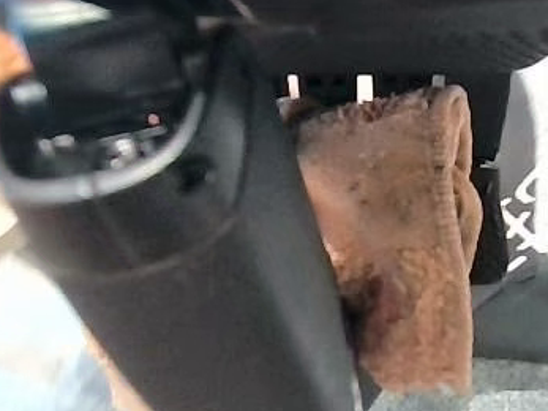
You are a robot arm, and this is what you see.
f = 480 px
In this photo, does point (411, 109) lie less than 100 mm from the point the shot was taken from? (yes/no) yes
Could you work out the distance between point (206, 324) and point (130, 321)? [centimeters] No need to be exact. approximately 1 cm
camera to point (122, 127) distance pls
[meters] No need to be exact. approximately 0.06 m
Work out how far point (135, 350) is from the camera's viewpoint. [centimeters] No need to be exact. approximately 7 cm
